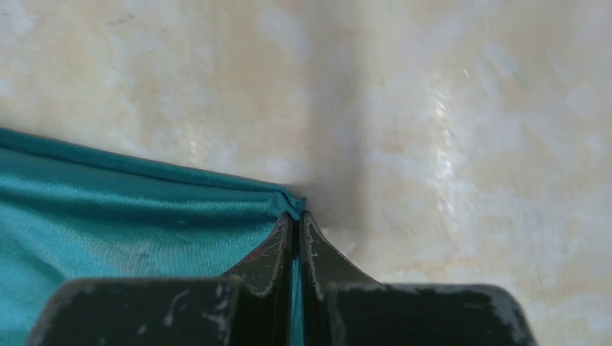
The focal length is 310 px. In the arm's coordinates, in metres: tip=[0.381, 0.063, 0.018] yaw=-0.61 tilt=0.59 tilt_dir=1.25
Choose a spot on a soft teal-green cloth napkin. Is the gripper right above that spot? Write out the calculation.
Soft teal-green cloth napkin: at (109, 214)
Spot straight below the gripper: (298, 216)
Offset right in the picture ≈ -0.101 m
Offset up in the picture ≈ -0.004 m
Picture right, in the arm's axes = (cos(yaw), sin(yaw)) = (cos(-0.61), sin(-0.61)) = (0.820, -0.573)
Picture up, in the arm's axes = (-sin(yaw), cos(yaw)) = (0.573, 0.820)
Move = offset right × picture right + offset up × picture up = -0.101 × (0.820, -0.573) + (-0.004) × (0.573, 0.820) = (-0.085, 0.055) m
Target = tip + move = (0.381, 0.063) + (-0.085, 0.055) = (0.296, 0.118) m
Distance to move = √((-0.085)² + 0.055²) = 0.101 m
Lined up (within 0.02 m)? 0.101 ≥ 0.02, so no
